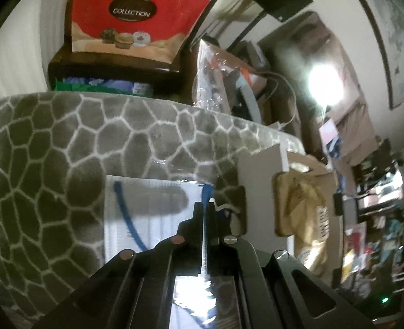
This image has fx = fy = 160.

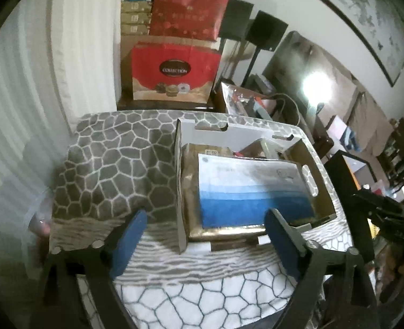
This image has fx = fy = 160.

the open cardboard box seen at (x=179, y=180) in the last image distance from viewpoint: 181mm
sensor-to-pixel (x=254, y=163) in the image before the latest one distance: 158mm
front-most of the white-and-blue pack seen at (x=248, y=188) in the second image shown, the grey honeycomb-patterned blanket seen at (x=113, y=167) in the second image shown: The white-and-blue pack
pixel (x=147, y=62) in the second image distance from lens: 487mm
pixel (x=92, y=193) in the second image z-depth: 206mm
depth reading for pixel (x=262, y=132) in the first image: 229mm
